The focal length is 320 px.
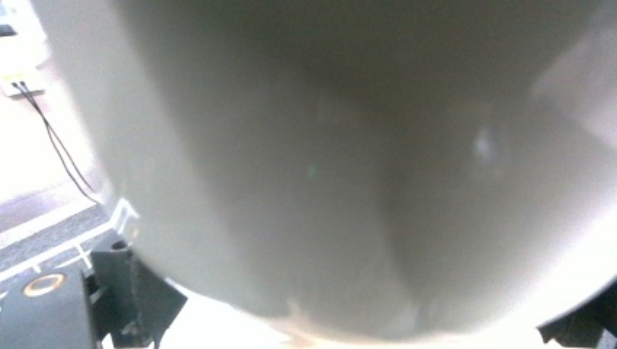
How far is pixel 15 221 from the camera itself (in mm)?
1410

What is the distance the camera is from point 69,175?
4.683 feet

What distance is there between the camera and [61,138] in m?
1.32

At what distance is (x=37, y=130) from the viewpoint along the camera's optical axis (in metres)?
1.24

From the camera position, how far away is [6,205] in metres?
1.48

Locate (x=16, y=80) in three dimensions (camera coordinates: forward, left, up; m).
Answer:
(1.116, 1.038, 0.335)

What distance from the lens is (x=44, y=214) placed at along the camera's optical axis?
1.44 m

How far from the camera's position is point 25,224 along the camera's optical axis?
4.567 ft

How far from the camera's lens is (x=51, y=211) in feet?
4.78

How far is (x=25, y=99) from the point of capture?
117.0cm
